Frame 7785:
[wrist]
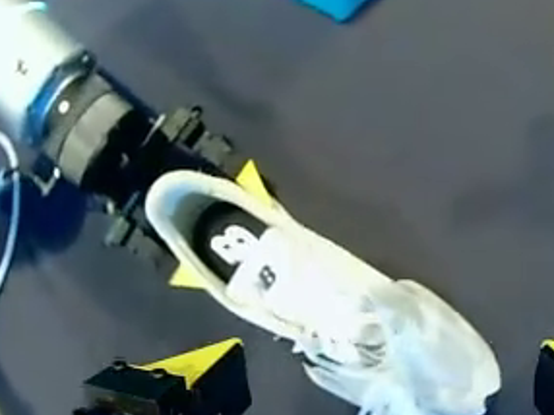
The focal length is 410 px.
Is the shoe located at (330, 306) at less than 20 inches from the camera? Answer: Yes.
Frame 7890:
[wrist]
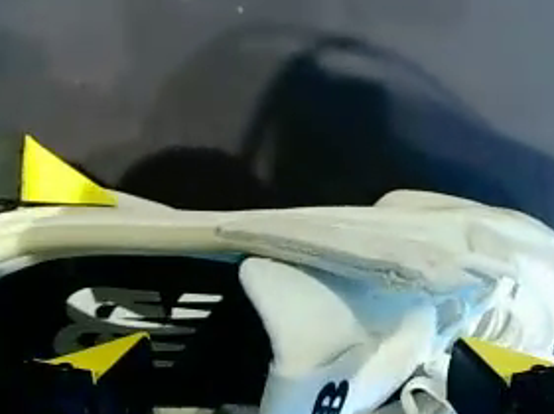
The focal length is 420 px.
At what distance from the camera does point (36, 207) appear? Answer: 4.3 inches.
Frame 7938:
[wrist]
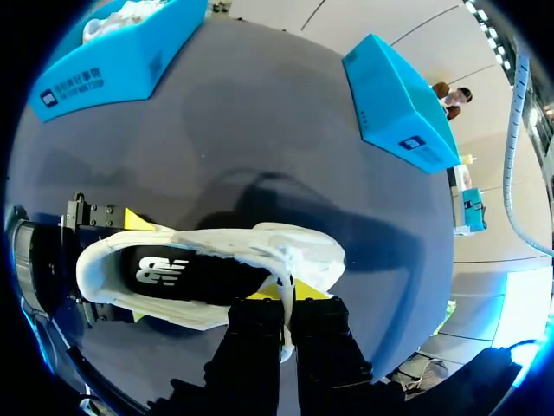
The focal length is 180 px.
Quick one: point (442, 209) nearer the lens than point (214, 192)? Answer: No.
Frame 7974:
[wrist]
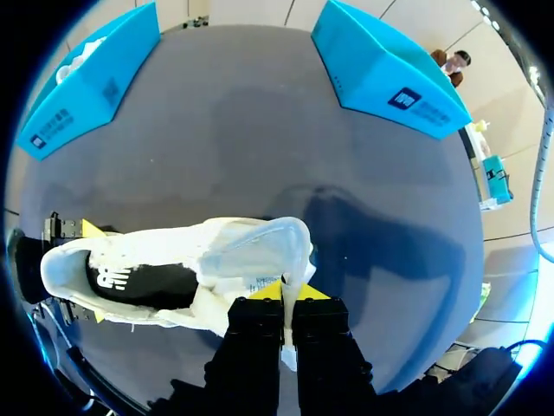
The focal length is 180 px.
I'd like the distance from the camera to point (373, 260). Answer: 9.4 inches.
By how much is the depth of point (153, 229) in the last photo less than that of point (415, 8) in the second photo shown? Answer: 1.7 inches.
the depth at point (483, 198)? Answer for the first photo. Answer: 12.8 inches.
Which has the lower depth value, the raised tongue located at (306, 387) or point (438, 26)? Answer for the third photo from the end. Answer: The raised tongue located at (306, 387).
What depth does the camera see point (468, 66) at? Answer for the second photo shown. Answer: 8.8 inches.
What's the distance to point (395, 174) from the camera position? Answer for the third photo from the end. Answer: 8.2 inches.
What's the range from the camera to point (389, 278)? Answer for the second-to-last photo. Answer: 13.2 inches.
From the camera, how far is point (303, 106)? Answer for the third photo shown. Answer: 11.5 inches.
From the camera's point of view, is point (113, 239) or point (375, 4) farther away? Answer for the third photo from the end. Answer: Point (375, 4).
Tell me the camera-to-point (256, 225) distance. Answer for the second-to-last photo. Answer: 9.1 inches.
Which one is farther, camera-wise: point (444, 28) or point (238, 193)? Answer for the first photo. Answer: Point (444, 28).
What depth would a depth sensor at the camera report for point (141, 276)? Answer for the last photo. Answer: 6.2 inches.
